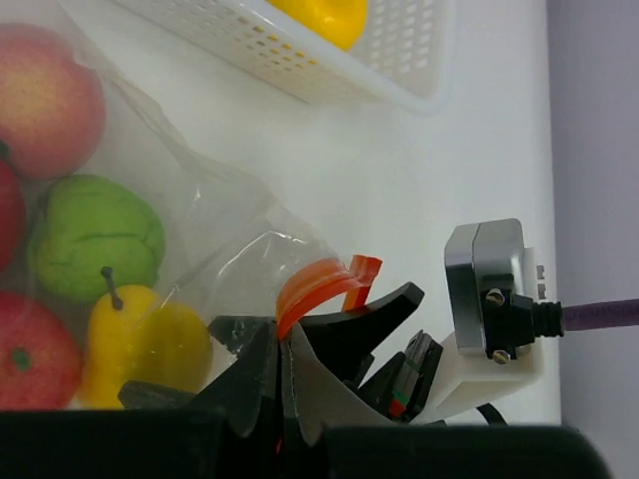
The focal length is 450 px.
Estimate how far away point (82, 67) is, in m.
0.261
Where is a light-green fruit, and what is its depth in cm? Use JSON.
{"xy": [93, 224], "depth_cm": 22.3}
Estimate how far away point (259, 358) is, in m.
0.107
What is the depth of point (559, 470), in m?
0.031
